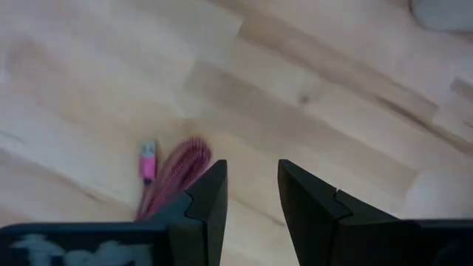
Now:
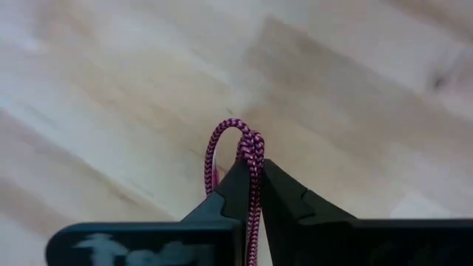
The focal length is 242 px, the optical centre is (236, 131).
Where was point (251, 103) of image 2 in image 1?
[190, 116]
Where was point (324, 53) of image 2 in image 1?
[237, 82]
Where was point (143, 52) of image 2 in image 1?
[105, 81]
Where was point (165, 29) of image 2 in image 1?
[123, 64]
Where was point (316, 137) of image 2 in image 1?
[236, 138]
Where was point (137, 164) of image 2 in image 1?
[102, 168]
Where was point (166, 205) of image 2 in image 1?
[128, 198]
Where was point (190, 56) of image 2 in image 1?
[143, 84]
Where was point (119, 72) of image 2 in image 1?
[84, 96]
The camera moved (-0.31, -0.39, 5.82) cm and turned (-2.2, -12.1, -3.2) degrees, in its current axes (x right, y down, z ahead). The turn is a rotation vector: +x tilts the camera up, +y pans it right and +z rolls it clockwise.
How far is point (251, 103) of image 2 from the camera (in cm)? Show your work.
In image 1: (190, 116)
Lens distortion: small
With the camera's turn undone = (190, 116) rotated by (2.2, 12.1, 3.2) degrees = (243, 106)
Disparity in x = 243 - 251 = -8 px, too small to triangulate
Estimated depth ≈ 13.6 cm
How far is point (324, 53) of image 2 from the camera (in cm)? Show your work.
In image 1: (237, 82)
Lens distortion: small
With the camera's turn undone = (237, 82) rotated by (2.2, 12.1, 3.2) degrees = (292, 72)
Disparity in x = 292 - 324 = -32 px
Pixels from centre = 292 - 236 = 56 px
Depth = (focal length * move right - pixels from centre * move ahead) / disparity = (242 * (-0.31) - 56 * 5.82) / (-32) = (-75.02 - 325.92) / (-32) = -400.94 / (-32) = 12.5 cm
